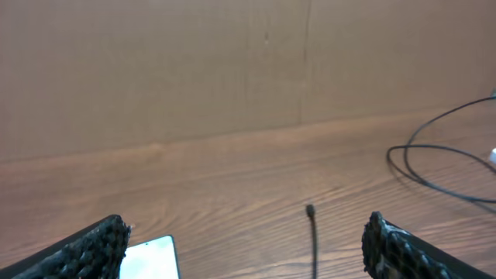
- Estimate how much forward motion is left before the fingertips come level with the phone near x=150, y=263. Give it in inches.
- Around 6.3 in to go.
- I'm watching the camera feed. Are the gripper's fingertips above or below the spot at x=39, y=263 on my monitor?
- The gripper's fingertips appear above the spot at x=39, y=263 in the shot.
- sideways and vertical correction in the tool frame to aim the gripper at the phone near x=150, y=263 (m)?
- You'd move 0.133 m to the left and 0.228 m down.
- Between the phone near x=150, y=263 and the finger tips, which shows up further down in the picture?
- In the picture, the phone near x=150, y=263 appears further down.
